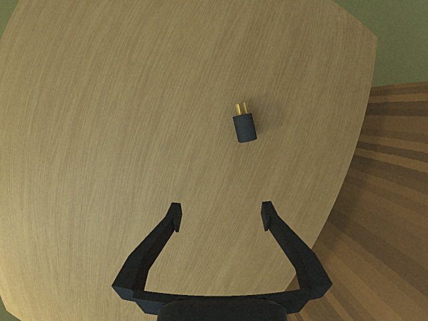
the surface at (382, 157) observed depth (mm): 508
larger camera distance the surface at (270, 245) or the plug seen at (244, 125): surface at (270, 245)
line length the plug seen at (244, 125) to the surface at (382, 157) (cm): 53.8
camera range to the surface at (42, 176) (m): 0.315
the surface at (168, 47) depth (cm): 30.6
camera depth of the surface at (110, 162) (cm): 32.9
